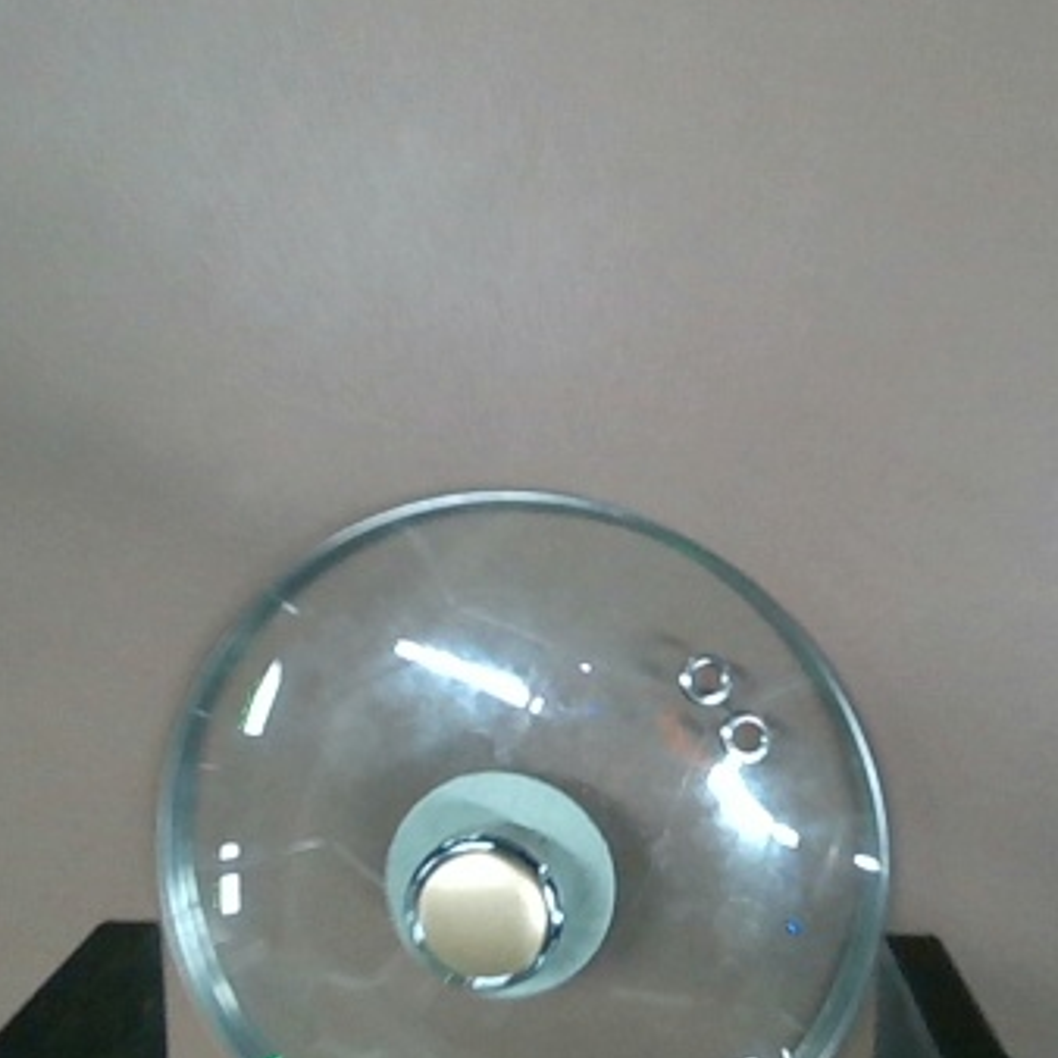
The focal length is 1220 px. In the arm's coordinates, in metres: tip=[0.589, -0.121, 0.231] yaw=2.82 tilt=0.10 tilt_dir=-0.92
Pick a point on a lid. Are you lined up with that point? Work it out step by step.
Lid: at (652, 712)
Going straight down, the gripper lands at: (630, 708)
Error right in the picture ≈ 0.007 m
Error up in the picture ≈ -0.002 m
Picture right, in the arm's axes = (cos(yaw), sin(yaw)) = (cos(2.82), sin(2.82)) = (-0.949, 0.316)
Picture up, in the arm's axes = (-sin(yaw), cos(yaw)) = (-0.316, -0.949)
Move = error right · picture right + error up · picture up = 0.007 · (-0.949, 0.316) + (-0.002) · (-0.316, -0.949) = (-0.006, 0.004) m
New position = tip + move = (0.589, -0.121) + (-0.006, 0.004) = (0.583, -0.117) m
Length of the move = √((-0.006)² + 0.004²) = 0.007 m
Lined up (within 0.02 m)? 0.007 < 0.02, so yes
